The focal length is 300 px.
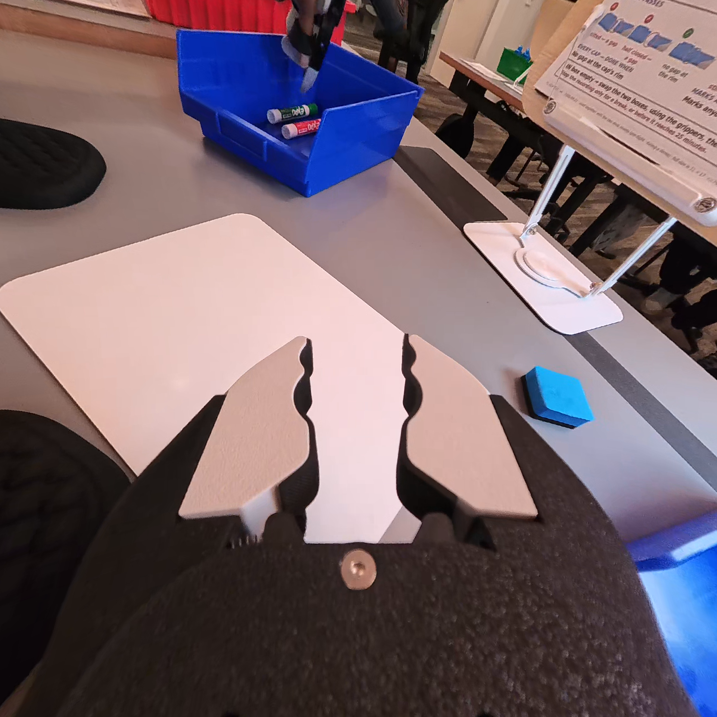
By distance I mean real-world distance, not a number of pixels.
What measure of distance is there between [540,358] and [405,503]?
319 mm

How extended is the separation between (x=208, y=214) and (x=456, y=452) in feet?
1.20

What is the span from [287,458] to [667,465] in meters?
0.39

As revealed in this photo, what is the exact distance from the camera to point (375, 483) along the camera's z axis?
20.8 centimetres

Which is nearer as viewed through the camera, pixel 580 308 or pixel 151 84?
pixel 580 308

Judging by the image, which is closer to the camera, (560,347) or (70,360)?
(70,360)

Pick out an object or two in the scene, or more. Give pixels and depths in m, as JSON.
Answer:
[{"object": "printed sheet", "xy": [636, 85], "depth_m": 0.294}, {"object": "blank whiteboard", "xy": [174, 322], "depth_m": 0.242}, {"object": "blue eraser", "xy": [557, 397], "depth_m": 0.275}, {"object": "white stand", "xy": [543, 279], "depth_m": 0.419}, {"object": "green marker", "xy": [292, 112], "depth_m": 0.511}, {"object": "bin", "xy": [349, 128], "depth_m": 0.373}]

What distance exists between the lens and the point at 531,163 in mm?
3332

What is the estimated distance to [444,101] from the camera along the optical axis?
4138 millimetres

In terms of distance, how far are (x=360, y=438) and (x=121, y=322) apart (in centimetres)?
20.3

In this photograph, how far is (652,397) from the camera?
13.51 inches

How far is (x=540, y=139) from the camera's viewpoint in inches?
58.44

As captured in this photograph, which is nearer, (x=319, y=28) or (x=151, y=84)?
(x=319, y=28)

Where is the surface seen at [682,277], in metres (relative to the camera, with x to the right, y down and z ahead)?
(1.764, -0.440, 1.638)

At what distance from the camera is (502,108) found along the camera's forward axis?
1674 millimetres

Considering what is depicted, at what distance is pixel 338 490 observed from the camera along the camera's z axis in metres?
0.20

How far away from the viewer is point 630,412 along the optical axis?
31.9cm

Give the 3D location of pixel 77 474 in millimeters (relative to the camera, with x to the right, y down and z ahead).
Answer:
(-146, 60, 156)
